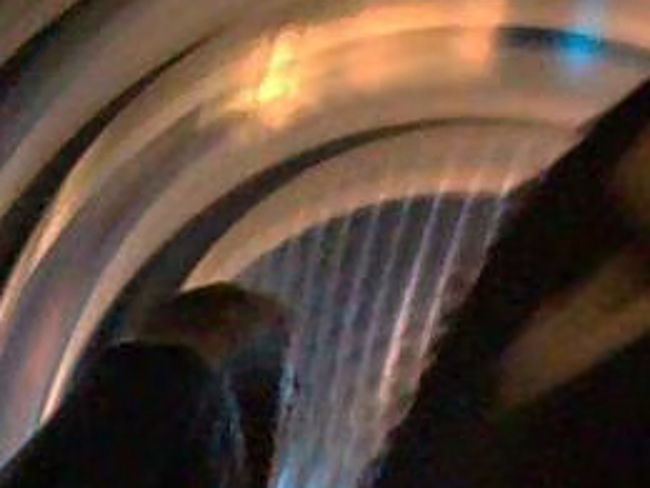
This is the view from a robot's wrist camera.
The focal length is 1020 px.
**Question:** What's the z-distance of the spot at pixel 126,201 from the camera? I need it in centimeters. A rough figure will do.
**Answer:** ~42 centimeters

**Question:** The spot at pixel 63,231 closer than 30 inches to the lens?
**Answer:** yes

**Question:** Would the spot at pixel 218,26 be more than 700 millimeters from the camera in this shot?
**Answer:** no

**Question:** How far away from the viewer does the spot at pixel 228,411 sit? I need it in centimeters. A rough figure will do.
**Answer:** ~8 centimeters

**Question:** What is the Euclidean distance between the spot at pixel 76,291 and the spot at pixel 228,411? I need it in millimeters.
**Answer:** ~357 millimeters

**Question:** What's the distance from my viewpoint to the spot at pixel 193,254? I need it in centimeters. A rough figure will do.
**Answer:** ~43 centimeters

